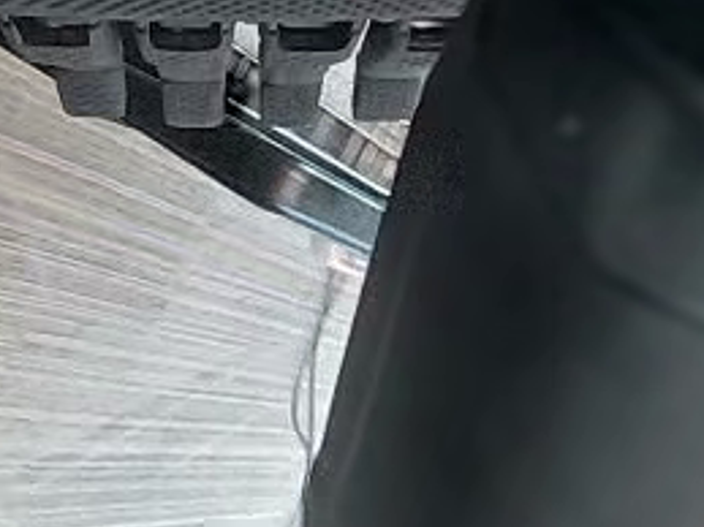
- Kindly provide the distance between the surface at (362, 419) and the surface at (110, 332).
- They're about 46.7 in apart.
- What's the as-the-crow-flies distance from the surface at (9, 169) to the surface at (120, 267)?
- Straight line: 11.0 in.
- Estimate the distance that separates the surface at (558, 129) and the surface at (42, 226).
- It comes to 40.3 in.
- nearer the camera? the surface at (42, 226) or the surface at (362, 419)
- Looks like the surface at (362, 419).
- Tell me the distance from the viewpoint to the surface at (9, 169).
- 35.6 in.
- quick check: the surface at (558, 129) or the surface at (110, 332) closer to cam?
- The closer one is the surface at (558, 129).
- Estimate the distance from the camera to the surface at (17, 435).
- The camera is 45.0 in from the surface at (17, 435).
